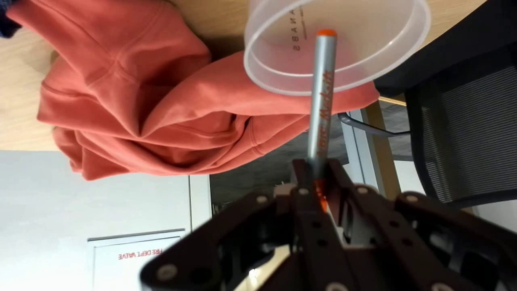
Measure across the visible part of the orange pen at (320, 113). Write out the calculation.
Physical size ≈ 1.0 cm
Endpoints: (310, 112), (331, 114)
Size in pixels = √((331 - 310)² + (114 - 112)²) = 21 px
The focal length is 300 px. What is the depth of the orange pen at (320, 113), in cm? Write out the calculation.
Depth = focal length × physical size / size in pixels = 300 × 1.0 / 21 = 14.3 cm
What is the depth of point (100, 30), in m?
0.236
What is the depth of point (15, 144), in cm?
52.9
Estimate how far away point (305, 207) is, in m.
0.114
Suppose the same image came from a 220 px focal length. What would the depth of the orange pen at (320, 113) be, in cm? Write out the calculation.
Depth = focal length × physical size / size in pixels = 220 × 1.0 / 21 = 10.5 cm
